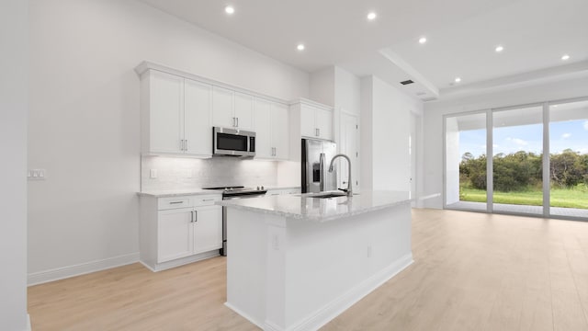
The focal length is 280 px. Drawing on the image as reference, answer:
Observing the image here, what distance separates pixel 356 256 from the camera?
8.45ft

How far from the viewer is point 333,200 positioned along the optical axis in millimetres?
2510

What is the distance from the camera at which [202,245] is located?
3627 mm

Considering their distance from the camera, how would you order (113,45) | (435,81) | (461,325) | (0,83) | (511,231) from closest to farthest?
(0,83)
(461,325)
(113,45)
(511,231)
(435,81)

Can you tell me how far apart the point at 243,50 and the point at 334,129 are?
2346 millimetres

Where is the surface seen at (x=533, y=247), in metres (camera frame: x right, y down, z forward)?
(3.68, 1.26, 4.26)

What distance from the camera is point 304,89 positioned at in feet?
19.9

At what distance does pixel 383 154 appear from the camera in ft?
22.1

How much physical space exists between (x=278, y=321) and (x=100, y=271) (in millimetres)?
2556

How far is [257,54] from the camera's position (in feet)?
16.9

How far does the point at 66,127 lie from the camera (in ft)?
10.2

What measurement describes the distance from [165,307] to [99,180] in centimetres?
187

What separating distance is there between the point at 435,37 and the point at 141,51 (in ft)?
15.8

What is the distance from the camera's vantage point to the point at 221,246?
12.6 ft

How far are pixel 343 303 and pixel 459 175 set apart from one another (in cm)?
764

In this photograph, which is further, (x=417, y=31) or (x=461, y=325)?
(x=417, y=31)

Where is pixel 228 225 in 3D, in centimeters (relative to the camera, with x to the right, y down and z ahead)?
(-56, 51, 237)

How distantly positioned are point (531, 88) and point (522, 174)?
224 centimetres

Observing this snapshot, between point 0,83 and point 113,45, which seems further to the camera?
point 113,45

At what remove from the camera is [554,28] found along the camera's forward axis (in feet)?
15.4

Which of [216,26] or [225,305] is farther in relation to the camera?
[216,26]

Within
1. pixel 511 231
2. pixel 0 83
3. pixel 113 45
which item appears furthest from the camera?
pixel 511 231

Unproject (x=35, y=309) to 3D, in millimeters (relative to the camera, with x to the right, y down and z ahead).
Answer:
(-2189, 1217, 2346)
